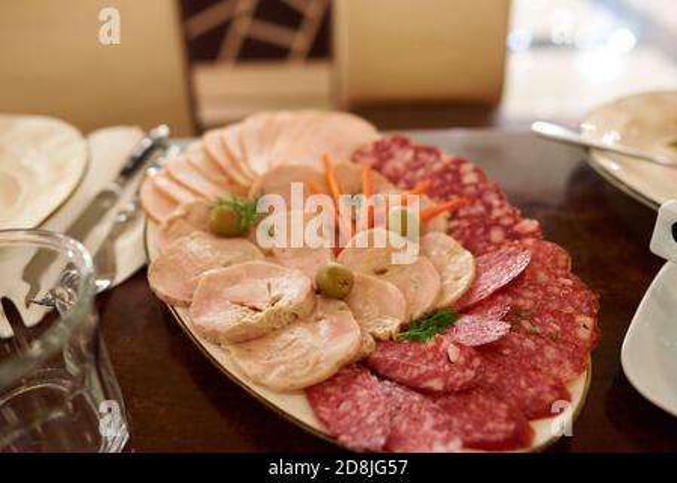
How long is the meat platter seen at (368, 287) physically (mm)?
298

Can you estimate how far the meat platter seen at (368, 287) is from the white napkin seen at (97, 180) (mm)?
276

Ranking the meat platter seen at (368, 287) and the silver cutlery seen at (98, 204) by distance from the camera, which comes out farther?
silver cutlery

